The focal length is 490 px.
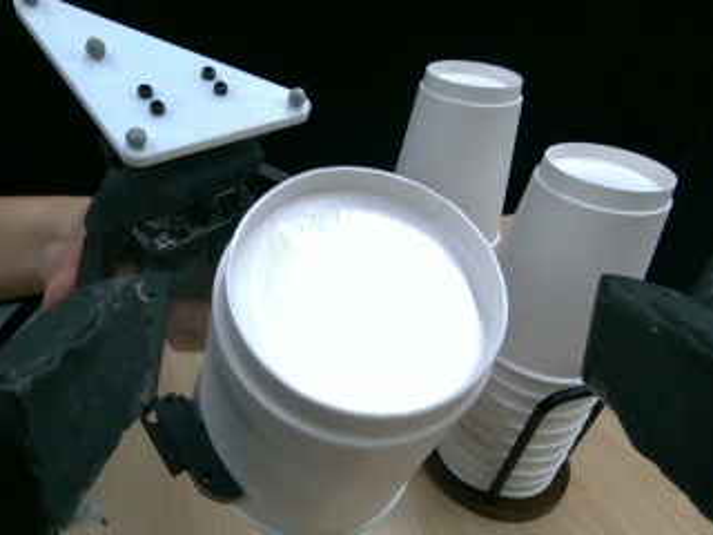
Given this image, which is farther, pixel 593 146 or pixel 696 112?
pixel 696 112

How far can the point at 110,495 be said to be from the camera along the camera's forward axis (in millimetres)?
318

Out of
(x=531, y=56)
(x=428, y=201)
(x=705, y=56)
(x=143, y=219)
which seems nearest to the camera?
(x=428, y=201)

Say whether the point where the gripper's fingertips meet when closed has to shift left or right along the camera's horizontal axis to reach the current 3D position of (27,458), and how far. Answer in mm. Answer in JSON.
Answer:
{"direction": "left", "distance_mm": 41}

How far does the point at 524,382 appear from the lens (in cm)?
27.5

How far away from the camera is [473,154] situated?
0.305 m

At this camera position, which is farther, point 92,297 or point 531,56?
point 531,56

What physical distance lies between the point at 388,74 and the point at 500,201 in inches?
39.48

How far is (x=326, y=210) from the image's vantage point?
14.2 cm

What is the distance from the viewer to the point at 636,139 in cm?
138.6

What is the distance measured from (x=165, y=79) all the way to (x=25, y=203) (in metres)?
0.186

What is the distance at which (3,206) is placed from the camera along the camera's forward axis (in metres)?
0.270

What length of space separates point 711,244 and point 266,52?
4.321 ft

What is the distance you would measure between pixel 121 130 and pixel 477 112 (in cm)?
22.0

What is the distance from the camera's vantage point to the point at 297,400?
0.107m

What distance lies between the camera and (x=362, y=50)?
1166mm

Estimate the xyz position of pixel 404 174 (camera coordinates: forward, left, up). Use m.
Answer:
(0.336, -0.032, 0.064)

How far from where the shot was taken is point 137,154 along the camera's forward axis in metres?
0.129

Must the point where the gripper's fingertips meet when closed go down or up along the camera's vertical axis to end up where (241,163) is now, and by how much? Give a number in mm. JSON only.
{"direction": "up", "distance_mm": 41}

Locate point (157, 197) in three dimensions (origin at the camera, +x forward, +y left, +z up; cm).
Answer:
(14.7, 6.2, 2.2)

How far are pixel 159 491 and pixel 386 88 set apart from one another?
1134 millimetres

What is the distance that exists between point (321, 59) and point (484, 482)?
40.87 inches

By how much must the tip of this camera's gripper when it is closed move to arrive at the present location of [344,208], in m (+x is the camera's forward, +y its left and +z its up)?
(0.031, 0.006, 0.024)

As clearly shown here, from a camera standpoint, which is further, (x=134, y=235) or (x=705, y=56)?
(x=705, y=56)

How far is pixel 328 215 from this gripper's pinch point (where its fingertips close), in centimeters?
3.7

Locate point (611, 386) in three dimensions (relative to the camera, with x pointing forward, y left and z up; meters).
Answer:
(0.086, -0.044, -0.020)

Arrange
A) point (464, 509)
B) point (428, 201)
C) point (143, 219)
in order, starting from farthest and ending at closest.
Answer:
point (464, 509) → point (143, 219) → point (428, 201)
